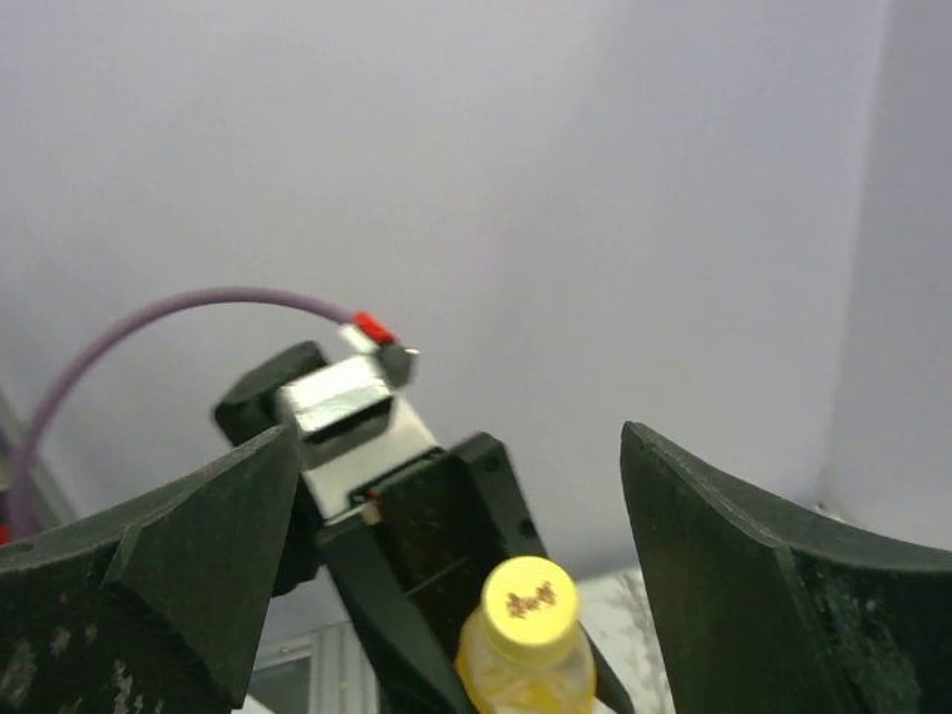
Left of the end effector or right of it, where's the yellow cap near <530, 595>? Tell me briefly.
Easy: right.
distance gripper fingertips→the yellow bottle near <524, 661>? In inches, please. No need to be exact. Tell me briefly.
roughly 3 inches
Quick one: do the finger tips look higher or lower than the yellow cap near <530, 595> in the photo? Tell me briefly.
The finger tips are higher in the photo.
